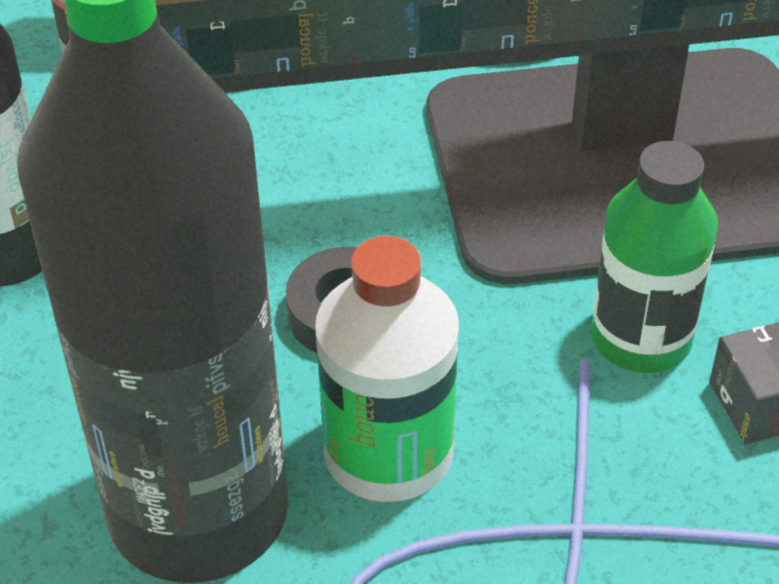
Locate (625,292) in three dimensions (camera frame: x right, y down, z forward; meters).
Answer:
(0.117, 0.000, 0.765)

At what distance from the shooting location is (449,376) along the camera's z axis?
70.4 centimetres

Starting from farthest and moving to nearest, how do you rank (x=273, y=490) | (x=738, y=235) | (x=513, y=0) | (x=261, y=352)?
(x=738, y=235)
(x=513, y=0)
(x=273, y=490)
(x=261, y=352)

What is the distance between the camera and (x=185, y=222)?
552 mm

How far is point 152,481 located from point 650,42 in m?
0.369

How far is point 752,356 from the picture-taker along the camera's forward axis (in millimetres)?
761

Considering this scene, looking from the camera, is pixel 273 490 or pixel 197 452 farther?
pixel 273 490

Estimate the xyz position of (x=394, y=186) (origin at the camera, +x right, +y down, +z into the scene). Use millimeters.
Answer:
(3, -61, 898)

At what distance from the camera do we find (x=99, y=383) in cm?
62.0

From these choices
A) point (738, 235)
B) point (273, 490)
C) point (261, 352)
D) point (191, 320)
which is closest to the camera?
point (191, 320)

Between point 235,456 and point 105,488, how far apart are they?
0.068 metres

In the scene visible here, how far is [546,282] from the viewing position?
84.6 cm

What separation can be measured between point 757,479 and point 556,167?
228mm

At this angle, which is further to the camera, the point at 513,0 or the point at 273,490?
the point at 513,0

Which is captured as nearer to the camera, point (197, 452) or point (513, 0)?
point (197, 452)

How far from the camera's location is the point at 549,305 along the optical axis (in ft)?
2.740

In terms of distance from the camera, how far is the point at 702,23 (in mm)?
832

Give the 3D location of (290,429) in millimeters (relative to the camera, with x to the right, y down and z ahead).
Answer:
(-50, 69, 780)

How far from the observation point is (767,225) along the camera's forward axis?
2.822 ft

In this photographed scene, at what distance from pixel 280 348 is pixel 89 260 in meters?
0.262

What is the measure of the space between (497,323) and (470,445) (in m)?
0.082

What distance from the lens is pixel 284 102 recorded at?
3.109 feet

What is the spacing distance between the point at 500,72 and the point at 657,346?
9.45 inches
